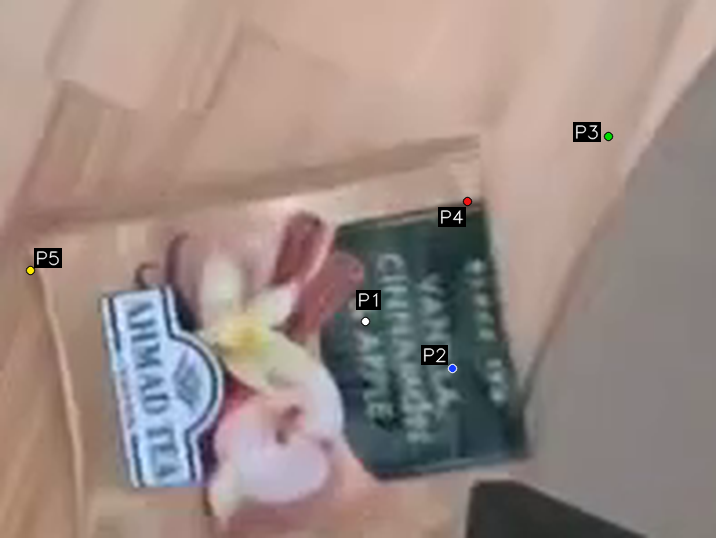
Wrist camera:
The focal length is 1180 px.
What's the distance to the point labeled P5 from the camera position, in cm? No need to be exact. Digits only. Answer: 19
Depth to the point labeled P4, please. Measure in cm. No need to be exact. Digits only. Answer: 20
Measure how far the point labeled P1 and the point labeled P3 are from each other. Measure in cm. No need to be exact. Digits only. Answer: 5
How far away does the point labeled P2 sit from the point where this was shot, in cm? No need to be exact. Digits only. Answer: 20
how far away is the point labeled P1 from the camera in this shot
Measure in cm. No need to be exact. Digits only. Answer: 20
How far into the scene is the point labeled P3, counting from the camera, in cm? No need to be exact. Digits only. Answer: 21
